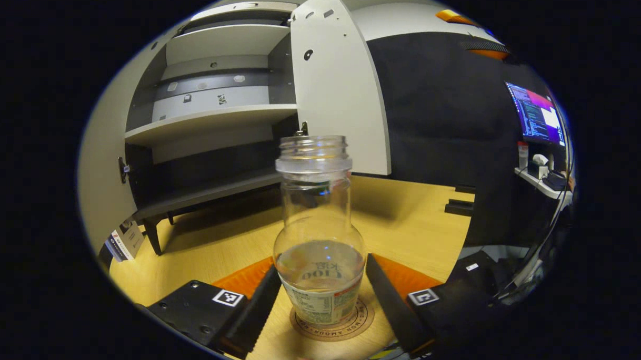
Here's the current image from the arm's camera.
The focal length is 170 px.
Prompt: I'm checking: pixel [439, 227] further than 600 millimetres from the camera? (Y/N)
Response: N.

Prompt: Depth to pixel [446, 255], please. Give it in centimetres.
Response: About 18.3 centimetres.

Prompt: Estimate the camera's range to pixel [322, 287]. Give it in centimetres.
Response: About 8.6 centimetres.

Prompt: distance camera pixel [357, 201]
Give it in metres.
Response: About 0.461 metres.

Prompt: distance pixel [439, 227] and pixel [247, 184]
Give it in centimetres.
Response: About 41.7 centimetres.

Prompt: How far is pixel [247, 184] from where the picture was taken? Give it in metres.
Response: About 0.348 metres.

